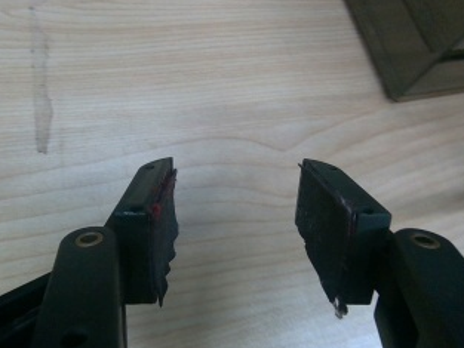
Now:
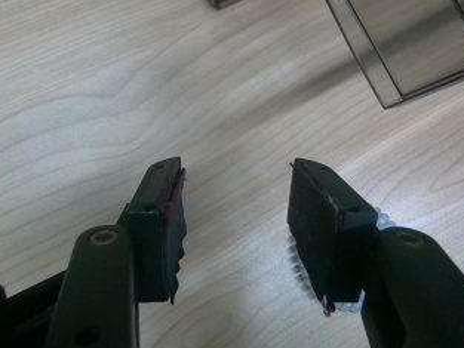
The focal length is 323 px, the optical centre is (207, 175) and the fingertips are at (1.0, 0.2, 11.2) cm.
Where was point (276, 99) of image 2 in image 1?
[437, 198]
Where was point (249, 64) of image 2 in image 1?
[414, 158]
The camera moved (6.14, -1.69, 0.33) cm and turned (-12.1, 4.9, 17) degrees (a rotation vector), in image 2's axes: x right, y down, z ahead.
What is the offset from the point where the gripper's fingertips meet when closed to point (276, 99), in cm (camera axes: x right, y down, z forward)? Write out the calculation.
In image 1: (437, 198)
Lens distortion: small
Corrected for the turn = (437, 198) rotated by (12.1, -4.9, -17) degrees = (391, 68)
Disparity in x = 391 - 276 = 115 px
Pixels from centre = 391 - 207 = 184 px
Depth = (focal length * move right - pixels from centre * move ahead) / disparity = (323 * 6.14 - 184 * 0.33) / 115 = (1983.22 - 60.72) / 115 = 1922.5 / 115 = 16.7 cm
Right of the camera = (x - centre x) * depth / focal length = (276 - 207) * 16.7 / 323 = 3.6 cm
Down from the camera = (y - centre y) * depth / focal length = (99 - 175) * 16.7 / 323 = -3.9 cm
Offset = (right, down, depth) - fingertips = (3.6, -3.9, 16.7) - (1.0, 0.2, 11.2) = (2.6, -4.1, 5.5) cm
Between the fingers? no
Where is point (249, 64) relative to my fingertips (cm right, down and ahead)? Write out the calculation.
In image 1: (414, 158)
Lens distortion: small
Corrected for the turn = (414, 158) rotated by (12.1, -4.9, -17) degrees = (363, 34)
Disparity in x = 363 - 249 = 114 px
Pixels from centre = 363 - 207 = 156 px
Depth = (focal length * move right - pixels from centre * move ahead) / disparity = (323 * 6.14 - 156 * 0.33) / 114 = (1983.22 - 51.48) / 114 = 1931.74 / 114 = 16.9 cm
Right of the camera = (x - centre x) * depth / focal length = (249 - 207) * 16.9 / 323 = 2.2 cm
Down from the camera = (y - centre y) * depth / focal length = (64 - 175) * 16.9 / 323 = -5.8 cm
Offset = (right, down, depth) - fingertips = (2.2, -5.8, 16.9) - (1.0, 0.2, 11.2) = (1.2, -6.0, 5.7) cm
Between the fingers? no
